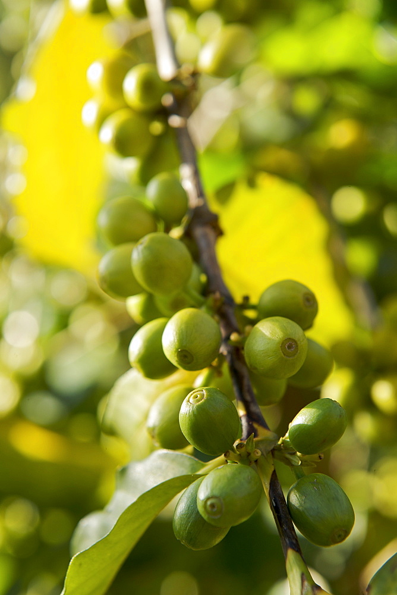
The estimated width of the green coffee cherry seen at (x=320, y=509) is 14 millimetres.
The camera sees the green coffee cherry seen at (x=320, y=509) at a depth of 154 millimetres.
